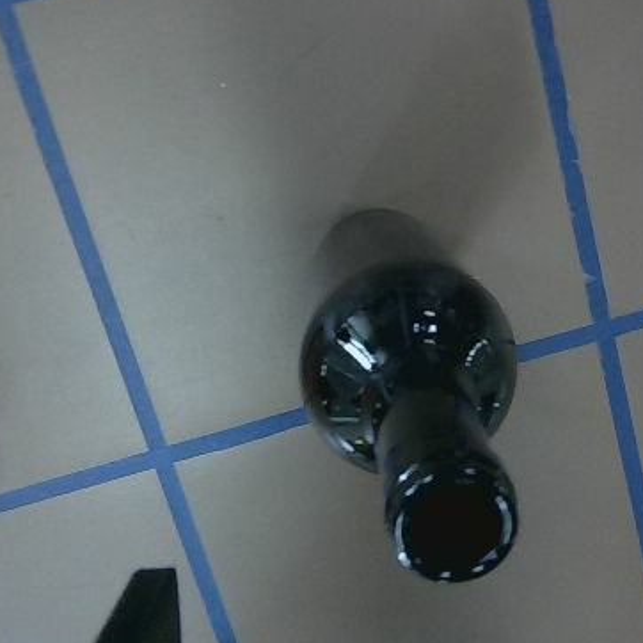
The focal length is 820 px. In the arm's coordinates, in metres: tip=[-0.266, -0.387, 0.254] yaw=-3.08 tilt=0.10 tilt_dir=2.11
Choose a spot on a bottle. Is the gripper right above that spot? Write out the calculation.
Bottle: at (409, 357)
Going straight down, the gripper lands at: (414, 541)
Error right in the picture ~ 0.006 m
Error up in the picture ~ 0.020 m
Picture right, in the arm's axes = (cos(yaw), sin(yaw)) = (cos(-3.08), sin(-3.08)) = (-0.998, -0.062)
Picture up, in the arm's axes = (-sin(yaw), cos(yaw)) = (0.062, -0.998)
Move = error right * picture right + error up * picture up = 0.006 * (-0.998, -0.062) + 0.020 * (0.062, -0.998) = (-0.005, -0.020) m
New position = tip + move = (-0.266, -0.387) + (-0.005, -0.020) = (-0.271, -0.407) m
Distance to move = sqrt((-0.005)**2 + (-0.020)**2) = 0.021 m
Lined up (within 0.02 m)? 0.021 >= 0.02, so no
